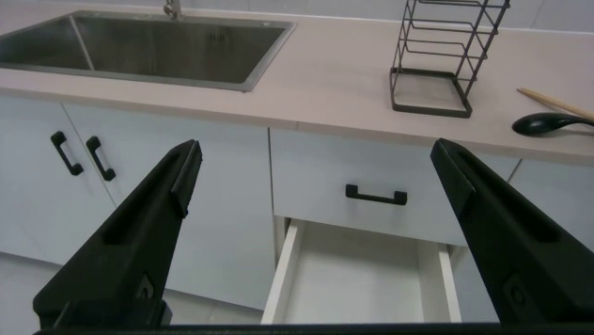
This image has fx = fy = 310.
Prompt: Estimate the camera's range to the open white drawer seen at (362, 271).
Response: 0.722 m.

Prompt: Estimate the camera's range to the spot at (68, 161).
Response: 0.623 m.

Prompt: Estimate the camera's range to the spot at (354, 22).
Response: 0.888 m.

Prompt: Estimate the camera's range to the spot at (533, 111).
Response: 0.500 m.

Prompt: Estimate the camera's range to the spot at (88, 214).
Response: 0.753 m.

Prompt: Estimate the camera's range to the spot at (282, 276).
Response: 0.572 m.

